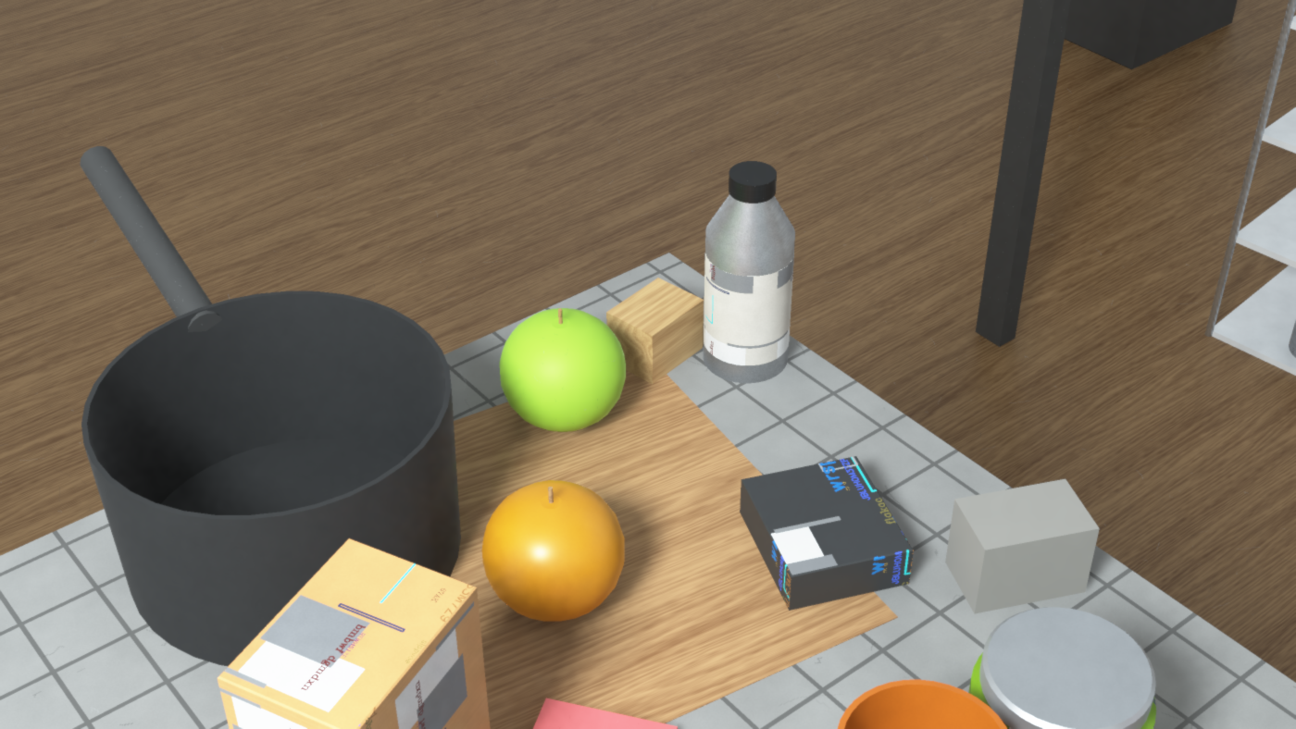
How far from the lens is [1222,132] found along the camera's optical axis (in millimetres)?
2895

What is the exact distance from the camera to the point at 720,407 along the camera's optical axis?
108.9cm

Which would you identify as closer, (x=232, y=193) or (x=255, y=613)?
(x=255, y=613)

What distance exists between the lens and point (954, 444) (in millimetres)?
2238

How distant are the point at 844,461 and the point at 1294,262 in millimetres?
1497

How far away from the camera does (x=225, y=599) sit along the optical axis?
87.6 cm

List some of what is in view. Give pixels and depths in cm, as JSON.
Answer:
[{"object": "block", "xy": [1020, 545], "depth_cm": 91.7}, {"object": "box", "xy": [825, 533], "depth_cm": 95.3}]

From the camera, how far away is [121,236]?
104.25 inches

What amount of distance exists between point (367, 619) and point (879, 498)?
0.360 meters

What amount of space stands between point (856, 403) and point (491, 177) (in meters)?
1.774

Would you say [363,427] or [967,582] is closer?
[967,582]

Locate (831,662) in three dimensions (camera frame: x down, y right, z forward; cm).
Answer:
(16.4, 10.1, 91.4)

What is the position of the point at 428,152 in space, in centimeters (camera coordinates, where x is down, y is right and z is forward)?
(-36.4, -37.7, 285.2)

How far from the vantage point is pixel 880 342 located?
2.418 m

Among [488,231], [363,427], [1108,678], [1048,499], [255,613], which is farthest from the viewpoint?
[488,231]

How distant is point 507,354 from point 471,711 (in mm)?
311

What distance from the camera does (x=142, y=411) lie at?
97.3 centimetres

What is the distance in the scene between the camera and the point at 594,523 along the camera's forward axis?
905 millimetres
